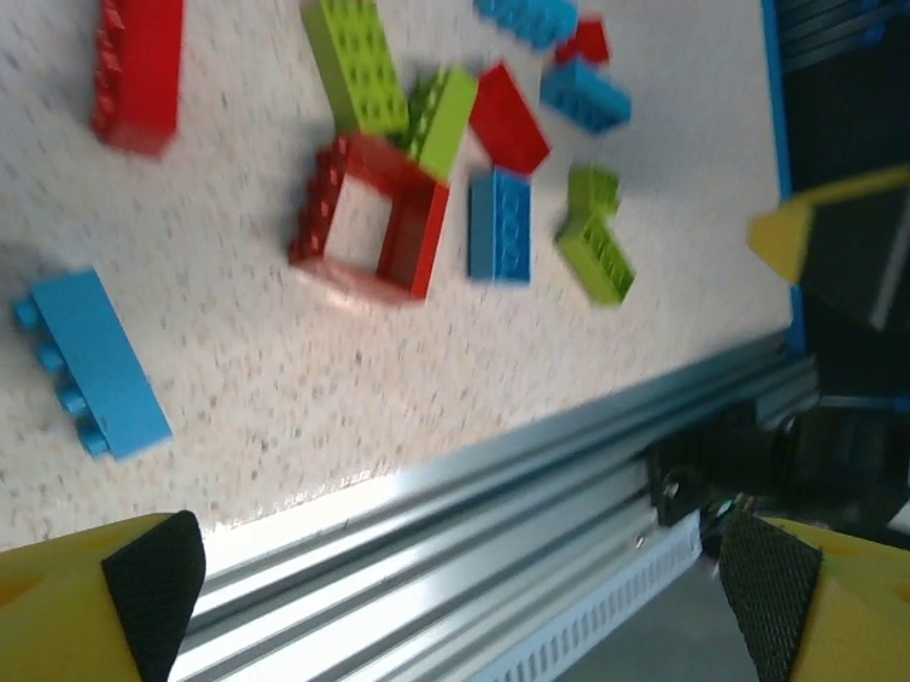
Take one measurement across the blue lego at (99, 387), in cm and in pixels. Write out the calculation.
Real size: about 6.2 cm
Endpoints: (48, 280), (131, 453)
Apparent size = sqrt((131 - 48)^2 + (453 - 280)^2) = 192 px
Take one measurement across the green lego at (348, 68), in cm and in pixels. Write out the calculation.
Real size: about 3.5 cm
Endpoints: (321, 77), (389, 56)
Apparent size = sqrt((389 - 321)^2 + (77 - 56)^2) = 71 px
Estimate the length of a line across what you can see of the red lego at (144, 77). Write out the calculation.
Real size: about 2.9 cm
Endpoints: (95, 74), (177, 79)
Apparent size = sqrt((177 - 95)^2 + (79 - 74)^2) = 82 px
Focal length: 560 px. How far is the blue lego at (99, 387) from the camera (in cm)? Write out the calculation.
Depth = focal length * real size / apparent size = 560 * 6.2 / 192 = 18.1 cm
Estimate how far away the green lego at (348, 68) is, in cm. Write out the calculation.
Depth = focal length * real size / apparent size = 560 * 3.5 / 71 = 27.6 cm
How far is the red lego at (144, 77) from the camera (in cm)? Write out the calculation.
Depth = focal length * real size / apparent size = 560 * 2.9 / 82 = 19.8 cm
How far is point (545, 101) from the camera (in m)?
0.376
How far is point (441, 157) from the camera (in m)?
0.279
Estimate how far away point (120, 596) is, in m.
0.072
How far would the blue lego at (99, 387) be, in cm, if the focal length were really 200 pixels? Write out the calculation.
Depth = focal length * real size / apparent size = 200 * 6.2 / 192 = 6.5 cm
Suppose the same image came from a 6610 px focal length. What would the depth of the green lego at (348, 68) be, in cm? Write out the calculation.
Depth = focal length * real size / apparent size = 6610 * 3.5 / 71 = 325.8 cm
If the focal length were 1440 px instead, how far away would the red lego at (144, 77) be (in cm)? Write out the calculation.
Depth = focal length * real size / apparent size = 1440 * 2.9 / 82 = 50.9 cm
